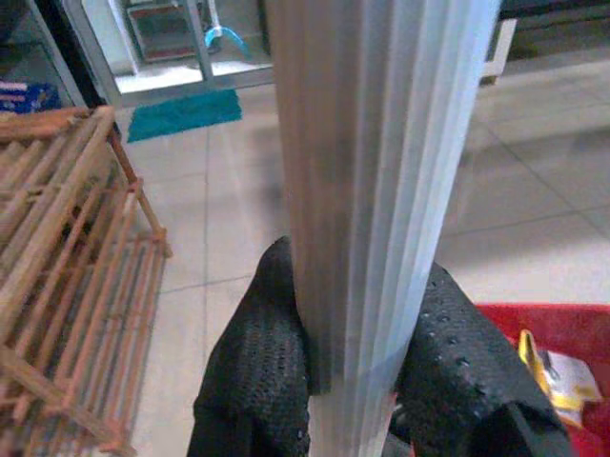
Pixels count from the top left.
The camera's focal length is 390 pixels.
### What's the range from the camera to the point at (416, 411) in inches?
about 2.5 in

### Distance of the point at (169, 333) from camera < 80 in? Answer yes or no.
yes

### What depth does the camera see the point at (33, 369) at in inches?
about 20.2 in

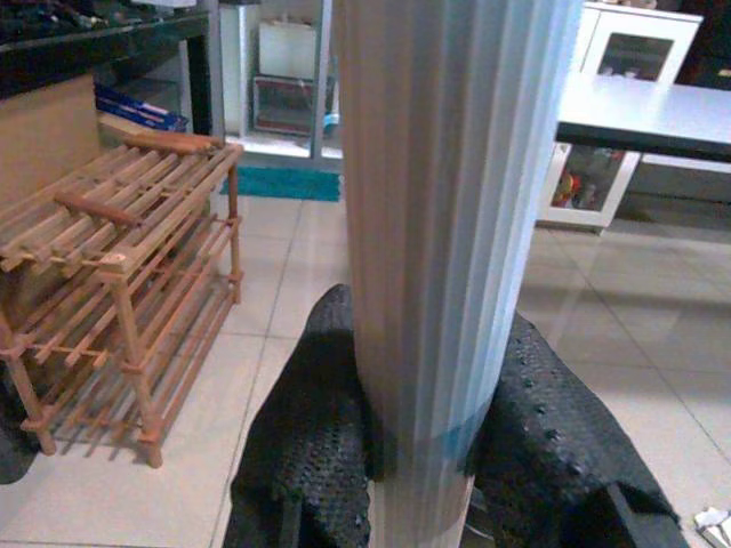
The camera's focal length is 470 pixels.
### What's the range from the camera to the point at (205, 422) in inches?
about 37.5 in

### Distance of the point at (189, 351) from camera < 30 in? Answer yes or no.
no

### What depth does the camera see the point at (75, 385) at in inches?
about 35.1 in

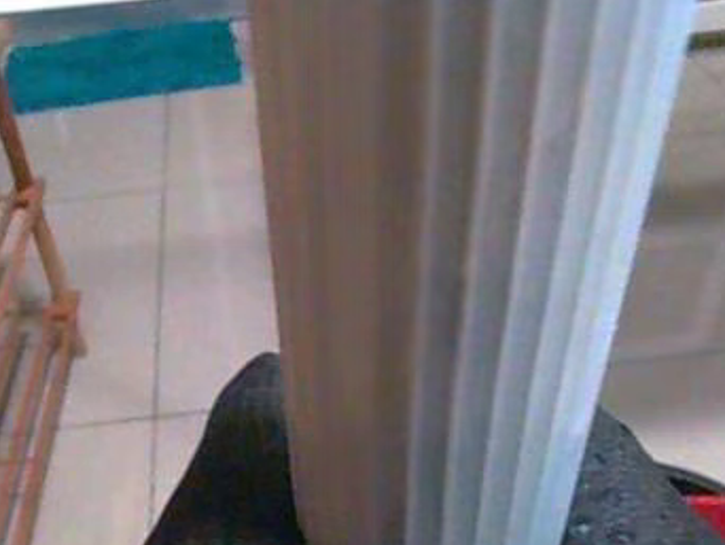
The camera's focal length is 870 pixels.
### What's the range from the camera to the point at (24, 181) in inches?
about 37.9 in

### Distance of the point at (13, 160) from camera < 20 in? Answer yes or no.
no

### What depth does the camera see the point at (696, 531) at in inches?
about 2.5 in

